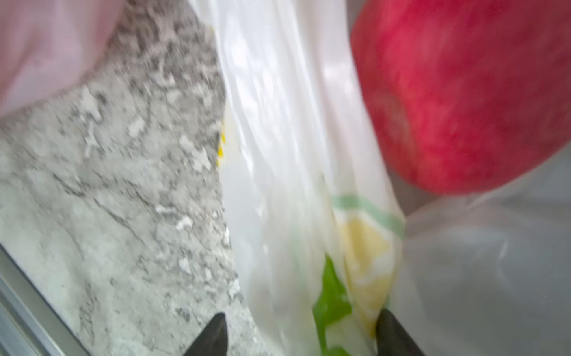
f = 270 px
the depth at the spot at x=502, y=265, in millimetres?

Somewhere near 121 millimetres.

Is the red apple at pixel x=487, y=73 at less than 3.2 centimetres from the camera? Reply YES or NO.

NO.

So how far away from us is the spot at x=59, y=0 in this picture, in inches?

That's 6.4 inches.

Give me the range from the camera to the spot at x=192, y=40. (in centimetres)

Around 17.4 centimetres.

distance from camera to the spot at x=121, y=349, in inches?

Looks like 7.2 inches.

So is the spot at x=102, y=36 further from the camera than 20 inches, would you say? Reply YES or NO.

NO.

